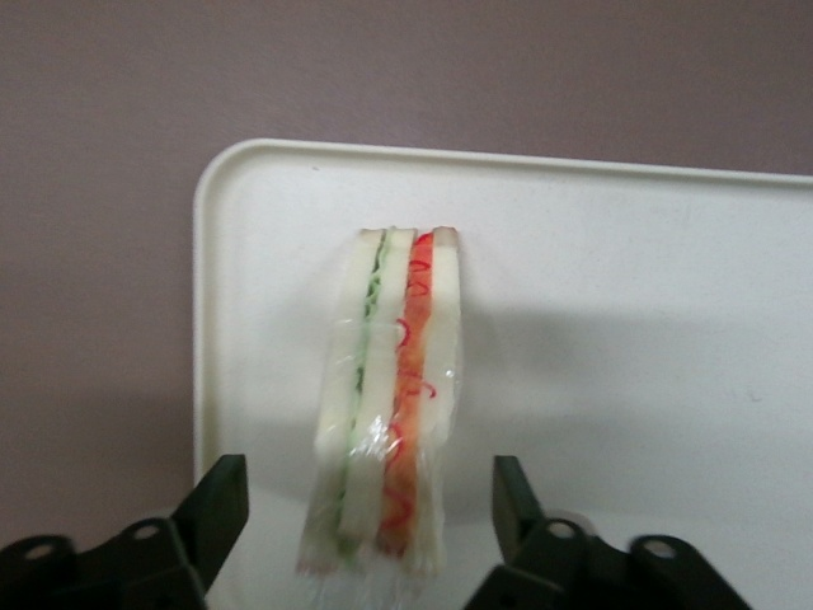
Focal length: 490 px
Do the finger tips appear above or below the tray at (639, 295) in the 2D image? below
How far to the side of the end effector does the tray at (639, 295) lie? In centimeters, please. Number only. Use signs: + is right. +12.5
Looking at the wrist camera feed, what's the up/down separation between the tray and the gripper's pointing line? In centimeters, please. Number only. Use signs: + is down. -4.7
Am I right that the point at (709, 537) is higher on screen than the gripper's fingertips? no
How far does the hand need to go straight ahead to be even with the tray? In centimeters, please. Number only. 8.5
